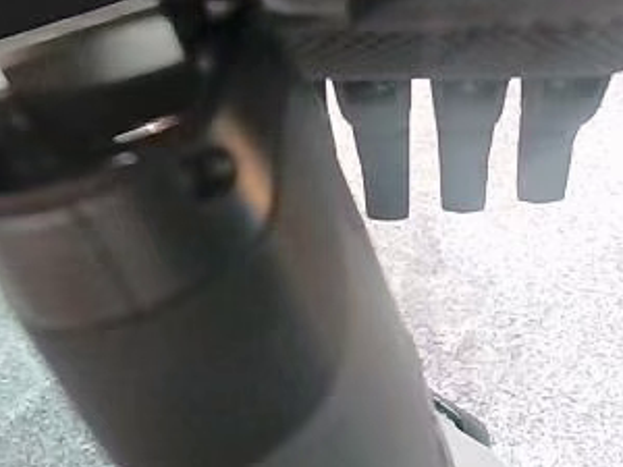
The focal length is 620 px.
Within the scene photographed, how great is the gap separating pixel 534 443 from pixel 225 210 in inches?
20.37

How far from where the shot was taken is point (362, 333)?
0.072m

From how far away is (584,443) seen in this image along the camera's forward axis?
495 millimetres

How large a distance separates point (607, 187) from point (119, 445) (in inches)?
21.24

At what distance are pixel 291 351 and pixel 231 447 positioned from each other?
13 millimetres

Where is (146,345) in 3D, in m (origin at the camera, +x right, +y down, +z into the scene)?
(-0.015, 0.011, 0.063)

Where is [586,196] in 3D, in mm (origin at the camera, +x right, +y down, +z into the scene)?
(243, -34, 528)

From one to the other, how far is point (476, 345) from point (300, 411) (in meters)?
0.483

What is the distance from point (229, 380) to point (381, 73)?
37 mm

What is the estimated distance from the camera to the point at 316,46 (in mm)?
65

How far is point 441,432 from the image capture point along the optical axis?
0.087 m

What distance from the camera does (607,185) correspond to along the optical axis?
0.526 metres

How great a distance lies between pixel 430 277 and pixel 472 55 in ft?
1.592

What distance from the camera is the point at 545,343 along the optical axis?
1.687 ft

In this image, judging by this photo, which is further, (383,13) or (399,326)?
(399,326)

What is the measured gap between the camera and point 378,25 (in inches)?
2.40

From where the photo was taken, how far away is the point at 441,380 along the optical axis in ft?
1.728

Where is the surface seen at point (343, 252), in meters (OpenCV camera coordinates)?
(0.004, 0.002, 0.069)

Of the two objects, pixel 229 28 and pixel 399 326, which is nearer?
pixel 229 28

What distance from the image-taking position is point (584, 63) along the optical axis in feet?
0.222
